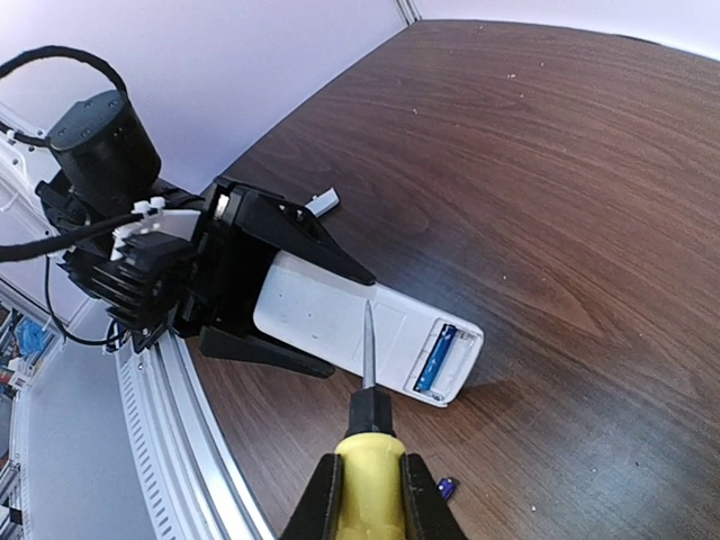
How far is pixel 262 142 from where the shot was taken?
63.2 centimetres

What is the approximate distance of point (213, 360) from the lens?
1.226 feet

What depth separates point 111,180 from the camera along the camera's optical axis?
19.0 centimetres

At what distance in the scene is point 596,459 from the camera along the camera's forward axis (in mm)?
180

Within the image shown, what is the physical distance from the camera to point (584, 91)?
36.1 centimetres

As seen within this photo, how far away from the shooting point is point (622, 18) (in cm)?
38.4

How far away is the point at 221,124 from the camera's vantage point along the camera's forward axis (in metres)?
0.63

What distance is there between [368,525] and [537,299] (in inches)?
9.10

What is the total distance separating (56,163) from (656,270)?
0.47m

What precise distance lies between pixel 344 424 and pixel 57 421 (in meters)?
0.55

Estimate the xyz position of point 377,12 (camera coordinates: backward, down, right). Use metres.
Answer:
(-0.708, -0.557, 0.026)

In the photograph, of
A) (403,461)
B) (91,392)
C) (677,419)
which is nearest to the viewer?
(403,461)

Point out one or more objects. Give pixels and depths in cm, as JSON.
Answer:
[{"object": "yellow-handled screwdriver", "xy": [367, 450], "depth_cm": 8.4}]

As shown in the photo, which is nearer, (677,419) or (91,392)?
(677,419)

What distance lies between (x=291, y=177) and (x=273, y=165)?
6.6 centimetres

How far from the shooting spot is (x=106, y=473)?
342 mm

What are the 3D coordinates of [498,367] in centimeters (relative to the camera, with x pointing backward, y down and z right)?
(-24.4, 6.8, 9.1)

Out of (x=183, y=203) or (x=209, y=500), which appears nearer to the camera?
(x=183, y=203)
